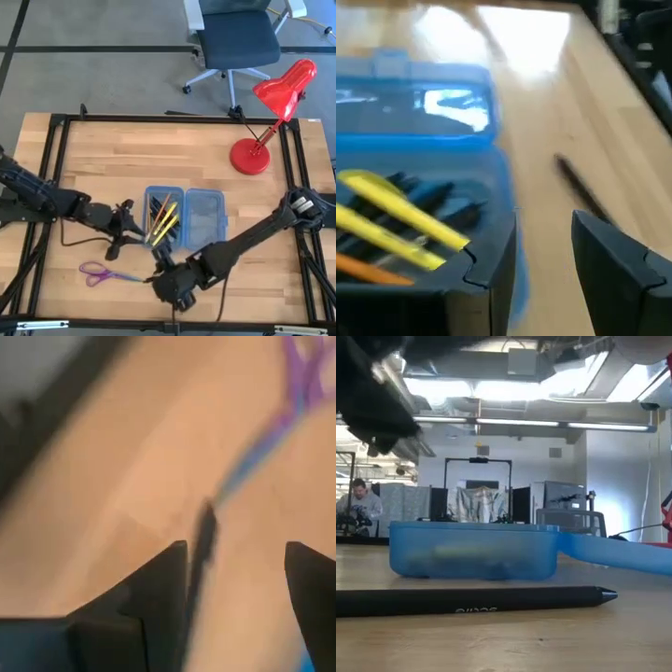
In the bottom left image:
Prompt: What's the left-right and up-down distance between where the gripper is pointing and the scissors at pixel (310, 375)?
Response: 3 inches to the right; 3 inches up

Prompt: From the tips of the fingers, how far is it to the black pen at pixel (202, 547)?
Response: approx. 4 inches

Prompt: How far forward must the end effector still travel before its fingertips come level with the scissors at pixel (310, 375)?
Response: approx. 7 inches

